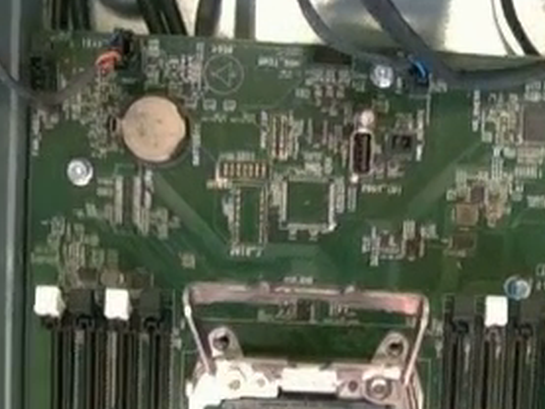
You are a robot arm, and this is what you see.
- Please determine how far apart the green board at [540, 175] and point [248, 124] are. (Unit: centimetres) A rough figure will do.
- ~10 cm
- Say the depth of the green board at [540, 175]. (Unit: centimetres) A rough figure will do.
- ~25 cm
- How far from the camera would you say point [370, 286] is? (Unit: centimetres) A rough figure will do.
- ~25 cm
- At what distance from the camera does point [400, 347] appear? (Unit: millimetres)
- ~251 mm
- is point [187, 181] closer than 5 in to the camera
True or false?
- false
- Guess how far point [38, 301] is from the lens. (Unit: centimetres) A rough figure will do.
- ~24 cm
